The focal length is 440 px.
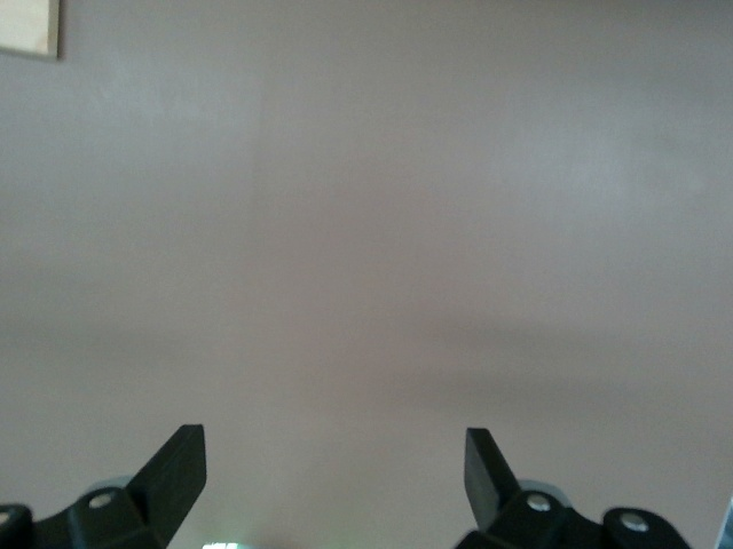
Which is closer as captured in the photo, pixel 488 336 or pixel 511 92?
pixel 511 92

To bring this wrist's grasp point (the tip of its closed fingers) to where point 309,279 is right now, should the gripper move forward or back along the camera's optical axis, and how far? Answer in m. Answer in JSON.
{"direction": "forward", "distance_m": 0.401}

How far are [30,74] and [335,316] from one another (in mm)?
454

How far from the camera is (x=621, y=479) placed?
634 mm

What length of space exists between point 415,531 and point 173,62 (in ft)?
2.287

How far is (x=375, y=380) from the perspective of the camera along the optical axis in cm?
59.2

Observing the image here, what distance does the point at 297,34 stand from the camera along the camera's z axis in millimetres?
513

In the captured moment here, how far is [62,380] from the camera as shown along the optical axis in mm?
573

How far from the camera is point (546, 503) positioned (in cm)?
10.2

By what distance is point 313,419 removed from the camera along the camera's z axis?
598 mm

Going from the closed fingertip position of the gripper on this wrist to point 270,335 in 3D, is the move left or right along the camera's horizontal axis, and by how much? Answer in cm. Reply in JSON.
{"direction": "left", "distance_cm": 11.7}

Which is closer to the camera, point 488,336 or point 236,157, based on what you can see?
point 236,157

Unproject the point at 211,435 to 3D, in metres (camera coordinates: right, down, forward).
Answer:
(-0.214, 0.215, 0.596)

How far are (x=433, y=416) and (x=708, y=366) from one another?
1.279 ft

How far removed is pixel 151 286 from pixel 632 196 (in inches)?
24.56

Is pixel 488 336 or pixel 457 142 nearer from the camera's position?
pixel 457 142

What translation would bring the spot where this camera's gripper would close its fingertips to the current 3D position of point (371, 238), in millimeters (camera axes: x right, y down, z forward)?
(14, -107, 395)

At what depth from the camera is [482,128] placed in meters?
0.541

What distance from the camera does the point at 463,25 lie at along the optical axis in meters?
0.520

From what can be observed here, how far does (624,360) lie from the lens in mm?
603

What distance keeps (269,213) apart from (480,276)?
27.9cm

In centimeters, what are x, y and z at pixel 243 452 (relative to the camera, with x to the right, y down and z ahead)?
(-17.2, 24.1, 60.3)

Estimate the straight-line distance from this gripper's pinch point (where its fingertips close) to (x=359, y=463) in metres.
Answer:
0.492

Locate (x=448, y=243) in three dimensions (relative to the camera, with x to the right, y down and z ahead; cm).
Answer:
(10.0, -4.2, 56.4)

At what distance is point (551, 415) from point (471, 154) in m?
0.373
